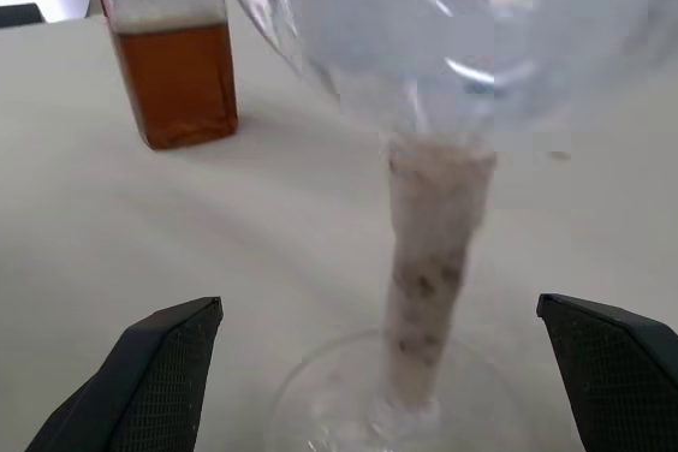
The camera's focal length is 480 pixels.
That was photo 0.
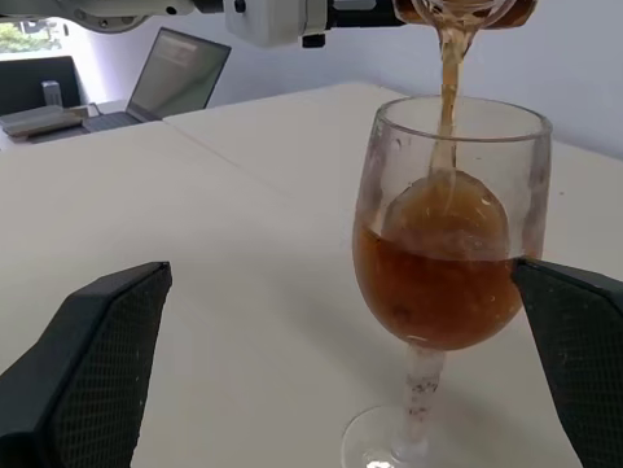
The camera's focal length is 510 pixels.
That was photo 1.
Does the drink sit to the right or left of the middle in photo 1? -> right
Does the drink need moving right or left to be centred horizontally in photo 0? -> right
